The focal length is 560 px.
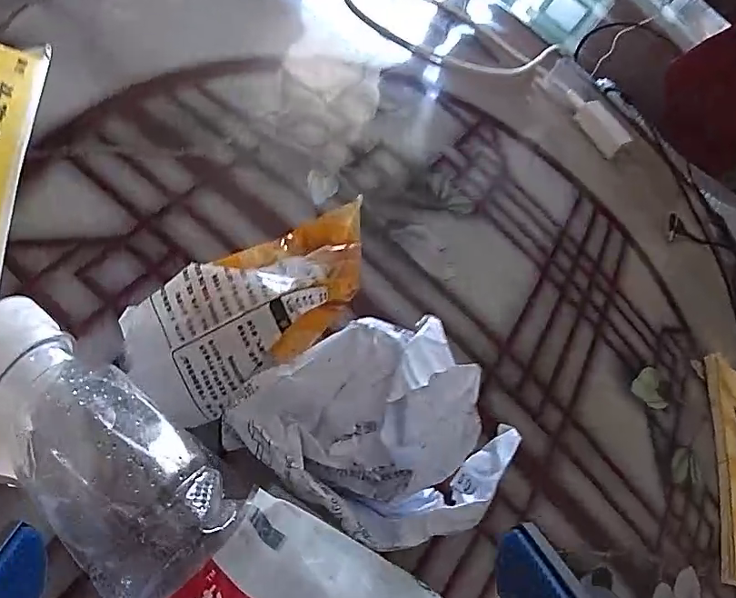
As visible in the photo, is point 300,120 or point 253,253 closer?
point 253,253

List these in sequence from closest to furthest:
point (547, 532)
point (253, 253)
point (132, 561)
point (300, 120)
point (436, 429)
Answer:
point (132, 561) < point (436, 429) < point (253, 253) < point (547, 532) < point (300, 120)

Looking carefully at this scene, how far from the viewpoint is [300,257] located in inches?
6.16

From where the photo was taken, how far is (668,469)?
26.1 cm

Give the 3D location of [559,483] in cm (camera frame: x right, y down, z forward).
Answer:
(8.3, 7.5, 21.8)

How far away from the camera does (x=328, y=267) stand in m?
0.159

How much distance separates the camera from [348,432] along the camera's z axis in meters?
0.136

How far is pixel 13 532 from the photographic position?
3.30 inches

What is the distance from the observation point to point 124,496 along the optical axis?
0.332 feet

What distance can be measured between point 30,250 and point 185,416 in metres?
0.082

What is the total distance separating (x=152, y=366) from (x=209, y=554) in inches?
2.71

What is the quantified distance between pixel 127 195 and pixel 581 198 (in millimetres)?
276

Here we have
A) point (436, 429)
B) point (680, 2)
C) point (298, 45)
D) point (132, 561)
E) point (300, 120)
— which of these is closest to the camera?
point (132, 561)

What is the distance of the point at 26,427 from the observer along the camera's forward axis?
0.358 ft

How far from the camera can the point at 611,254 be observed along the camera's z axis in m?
0.329

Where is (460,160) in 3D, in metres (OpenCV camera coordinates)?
(0.052, -0.076, 0.297)

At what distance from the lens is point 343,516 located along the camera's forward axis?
127 mm

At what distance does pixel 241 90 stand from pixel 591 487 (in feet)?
0.797

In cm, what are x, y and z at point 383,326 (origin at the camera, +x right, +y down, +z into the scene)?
(0.4, 0.7, 14.8)

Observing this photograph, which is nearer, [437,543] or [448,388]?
[448,388]

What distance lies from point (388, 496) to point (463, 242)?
0.155 metres

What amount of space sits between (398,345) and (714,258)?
16.55 inches

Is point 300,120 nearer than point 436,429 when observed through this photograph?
No
